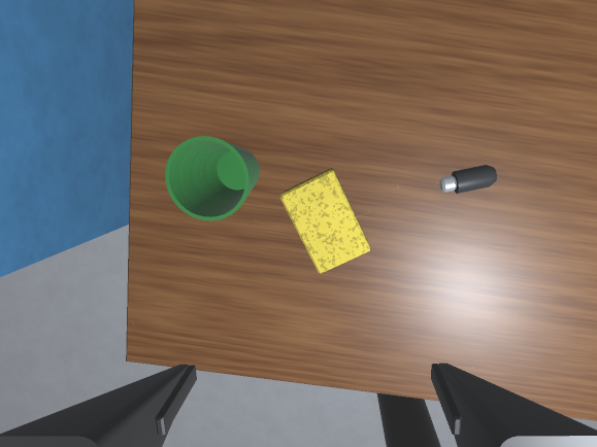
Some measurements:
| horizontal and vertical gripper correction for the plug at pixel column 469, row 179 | 135 mm right, 25 mm up |
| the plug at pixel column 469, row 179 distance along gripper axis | 303 mm |
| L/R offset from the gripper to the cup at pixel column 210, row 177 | 116 mm left |
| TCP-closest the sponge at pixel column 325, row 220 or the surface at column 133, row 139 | the sponge at pixel column 325, row 220 |
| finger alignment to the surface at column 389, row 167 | 60 mm right, 36 mm up |
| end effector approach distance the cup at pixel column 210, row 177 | 299 mm |
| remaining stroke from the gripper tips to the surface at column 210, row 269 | 321 mm |
